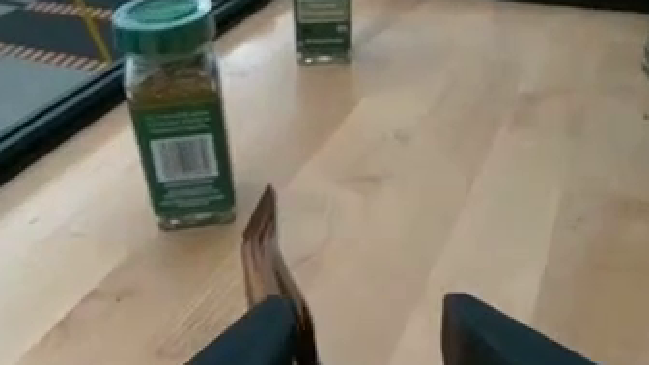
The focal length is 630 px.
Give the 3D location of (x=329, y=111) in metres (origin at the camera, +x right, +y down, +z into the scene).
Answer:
(0.003, -0.047, 0.420)

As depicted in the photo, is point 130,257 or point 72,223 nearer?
point 130,257

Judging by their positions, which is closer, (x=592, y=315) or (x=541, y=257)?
(x=592, y=315)

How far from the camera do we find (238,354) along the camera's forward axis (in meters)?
0.08

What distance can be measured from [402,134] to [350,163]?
0.05 m

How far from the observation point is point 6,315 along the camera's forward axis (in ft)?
0.89

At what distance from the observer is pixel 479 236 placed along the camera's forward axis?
12.08 inches

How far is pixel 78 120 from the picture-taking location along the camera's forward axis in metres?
0.41

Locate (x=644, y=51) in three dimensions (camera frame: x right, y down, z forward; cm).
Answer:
(23.8, -9.7, 48.1)

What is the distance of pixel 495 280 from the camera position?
0.919 ft

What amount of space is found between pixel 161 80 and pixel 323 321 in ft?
0.41

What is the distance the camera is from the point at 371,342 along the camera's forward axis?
25.1cm

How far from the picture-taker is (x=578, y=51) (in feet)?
1.60

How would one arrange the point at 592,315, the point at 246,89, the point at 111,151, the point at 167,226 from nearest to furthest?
the point at 592,315 < the point at 167,226 < the point at 111,151 < the point at 246,89

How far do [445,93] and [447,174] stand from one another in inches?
3.97

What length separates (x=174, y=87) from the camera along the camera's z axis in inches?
10.95

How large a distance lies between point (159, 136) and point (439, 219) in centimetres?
14.3

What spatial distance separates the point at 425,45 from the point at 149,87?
11.31 inches

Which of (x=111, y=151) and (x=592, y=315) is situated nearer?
(x=592, y=315)

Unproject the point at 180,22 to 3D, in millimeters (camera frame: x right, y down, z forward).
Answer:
(-61, -67, 266)

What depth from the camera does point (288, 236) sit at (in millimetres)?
312

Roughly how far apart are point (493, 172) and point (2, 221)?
0.27 m

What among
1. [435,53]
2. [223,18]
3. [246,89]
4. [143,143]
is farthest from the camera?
[223,18]
